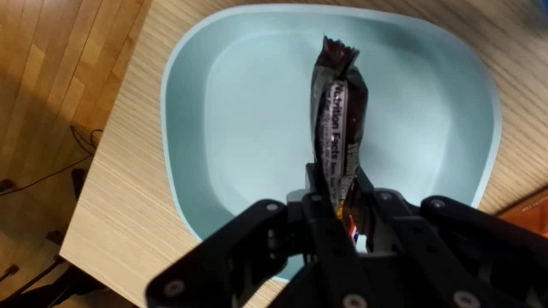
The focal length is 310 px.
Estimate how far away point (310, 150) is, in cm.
21.3
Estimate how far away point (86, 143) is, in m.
1.157
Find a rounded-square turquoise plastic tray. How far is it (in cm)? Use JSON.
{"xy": [260, 124], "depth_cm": 21.4}
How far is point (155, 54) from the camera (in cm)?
21.1
